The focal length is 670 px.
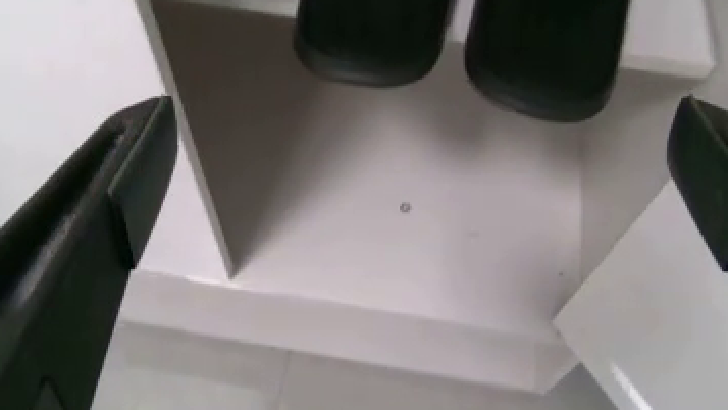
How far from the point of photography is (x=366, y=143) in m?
0.492

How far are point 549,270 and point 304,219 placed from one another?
16.9 centimetres

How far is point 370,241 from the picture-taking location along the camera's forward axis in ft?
1.490

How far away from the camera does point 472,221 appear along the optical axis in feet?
1.512

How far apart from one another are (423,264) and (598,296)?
0.117 meters

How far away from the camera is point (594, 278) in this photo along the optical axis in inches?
14.79

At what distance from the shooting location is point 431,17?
0.282m

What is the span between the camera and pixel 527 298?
1.425ft

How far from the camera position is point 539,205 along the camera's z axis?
0.465m

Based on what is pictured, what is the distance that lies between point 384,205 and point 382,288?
0.205 ft

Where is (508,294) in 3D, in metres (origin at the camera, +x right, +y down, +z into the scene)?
(0.094, 0.058, 0.435)

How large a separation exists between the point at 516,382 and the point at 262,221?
0.244 metres

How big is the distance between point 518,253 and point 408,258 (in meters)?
0.074

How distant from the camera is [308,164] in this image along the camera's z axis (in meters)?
0.485

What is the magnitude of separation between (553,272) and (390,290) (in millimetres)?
109

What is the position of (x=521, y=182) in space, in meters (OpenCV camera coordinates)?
(0.113, -0.016, 0.473)

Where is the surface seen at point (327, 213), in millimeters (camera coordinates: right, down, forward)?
(-25, 5, 466)

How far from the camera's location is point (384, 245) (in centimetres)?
45.3
